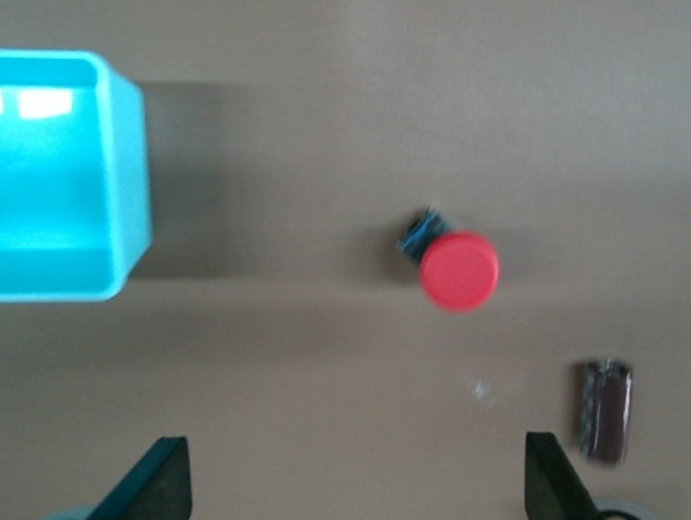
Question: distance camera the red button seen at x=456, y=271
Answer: Approx. 0.265 m

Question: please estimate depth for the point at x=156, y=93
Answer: Approx. 0.315 m

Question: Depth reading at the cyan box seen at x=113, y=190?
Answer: Approx. 0.260 m

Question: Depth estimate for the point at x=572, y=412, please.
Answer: Approx. 0.366 m

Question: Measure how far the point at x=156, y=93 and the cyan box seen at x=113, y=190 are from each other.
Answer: Approx. 0.082 m

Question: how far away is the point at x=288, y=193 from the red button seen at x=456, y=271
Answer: Approx. 0.115 m

